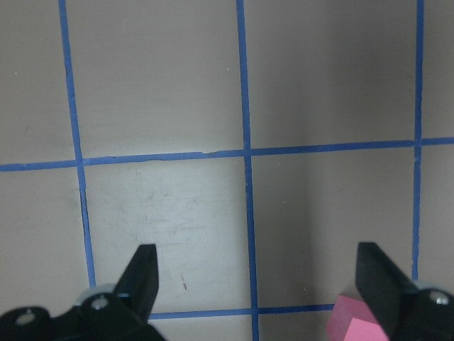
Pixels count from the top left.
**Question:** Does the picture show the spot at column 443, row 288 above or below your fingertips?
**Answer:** below

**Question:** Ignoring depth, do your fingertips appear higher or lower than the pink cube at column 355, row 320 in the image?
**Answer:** higher

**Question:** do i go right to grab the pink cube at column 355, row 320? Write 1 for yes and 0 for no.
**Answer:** 1

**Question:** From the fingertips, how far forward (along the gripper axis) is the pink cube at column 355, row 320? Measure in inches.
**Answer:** 9.3

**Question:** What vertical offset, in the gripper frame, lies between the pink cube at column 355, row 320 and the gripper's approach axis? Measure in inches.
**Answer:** down by 8.2

